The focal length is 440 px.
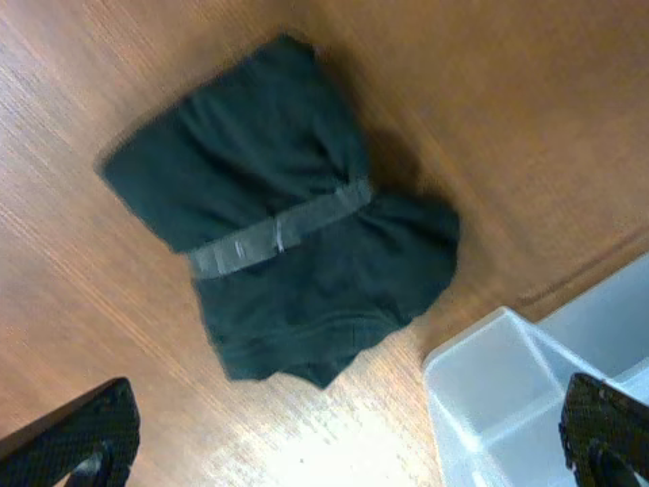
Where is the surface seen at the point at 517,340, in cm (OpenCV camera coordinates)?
(11.9, 6.0, 26.2)

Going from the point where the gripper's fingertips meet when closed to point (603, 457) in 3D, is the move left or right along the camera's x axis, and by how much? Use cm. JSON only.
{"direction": "right", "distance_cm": 4.7}

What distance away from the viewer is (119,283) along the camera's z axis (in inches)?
9.86

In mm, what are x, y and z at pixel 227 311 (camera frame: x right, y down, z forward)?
(-47, 34, 219)

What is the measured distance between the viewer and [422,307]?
0.723 ft

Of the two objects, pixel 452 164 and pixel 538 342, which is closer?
pixel 452 164

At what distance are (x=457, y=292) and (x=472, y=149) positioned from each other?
0.271 feet

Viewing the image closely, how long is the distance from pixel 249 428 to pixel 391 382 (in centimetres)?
9.3

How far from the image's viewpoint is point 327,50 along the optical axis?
8.64 inches

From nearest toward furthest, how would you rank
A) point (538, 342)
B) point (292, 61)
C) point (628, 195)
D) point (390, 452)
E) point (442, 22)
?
1. point (292, 61)
2. point (442, 22)
3. point (628, 195)
4. point (538, 342)
5. point (390, 452)

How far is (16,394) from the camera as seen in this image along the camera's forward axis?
26.8 cm

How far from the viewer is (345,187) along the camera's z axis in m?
0.206

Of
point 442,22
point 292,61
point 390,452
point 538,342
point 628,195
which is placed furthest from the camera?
point 390,452

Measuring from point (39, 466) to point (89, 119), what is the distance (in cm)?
19.9

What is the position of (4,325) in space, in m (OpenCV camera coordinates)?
(-0.179, 0.046, 0.257)

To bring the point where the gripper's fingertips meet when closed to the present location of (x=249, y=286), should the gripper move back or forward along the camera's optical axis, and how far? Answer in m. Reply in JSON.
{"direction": "forward", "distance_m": 0.119}

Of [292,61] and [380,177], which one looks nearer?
[292,61]

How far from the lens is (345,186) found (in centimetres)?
20.6

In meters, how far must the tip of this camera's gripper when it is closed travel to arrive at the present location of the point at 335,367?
0.149

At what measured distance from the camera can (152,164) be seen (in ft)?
0.681

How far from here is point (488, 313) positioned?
257 millimetres

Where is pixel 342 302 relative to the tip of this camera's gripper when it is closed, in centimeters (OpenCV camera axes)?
(0.4, -0.5, 12.2)

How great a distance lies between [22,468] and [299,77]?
167 mm

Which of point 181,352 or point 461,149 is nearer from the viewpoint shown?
point 461,149

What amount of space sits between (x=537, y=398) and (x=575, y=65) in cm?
20.0

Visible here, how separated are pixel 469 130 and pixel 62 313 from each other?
9.71 inches

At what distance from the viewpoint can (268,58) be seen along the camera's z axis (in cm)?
19.4
